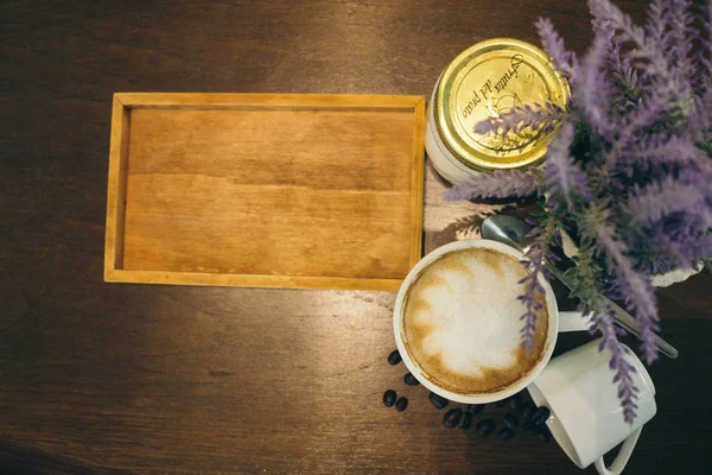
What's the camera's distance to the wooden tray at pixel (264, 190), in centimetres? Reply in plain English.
Approximately 41.2 centimeters.
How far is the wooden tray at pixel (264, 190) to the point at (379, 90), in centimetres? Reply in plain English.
The distance is about 10.1 centimeters.
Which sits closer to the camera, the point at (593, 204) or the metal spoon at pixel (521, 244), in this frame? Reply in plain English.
The point at (593, 204) is in front.
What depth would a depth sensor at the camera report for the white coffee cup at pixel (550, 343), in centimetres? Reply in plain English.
Around 34.2 centimeters.
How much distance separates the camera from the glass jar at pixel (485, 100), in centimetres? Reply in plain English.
I'd estimate 34.4 centimeters.
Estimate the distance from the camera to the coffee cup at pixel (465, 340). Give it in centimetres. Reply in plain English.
35.2 centimeters.
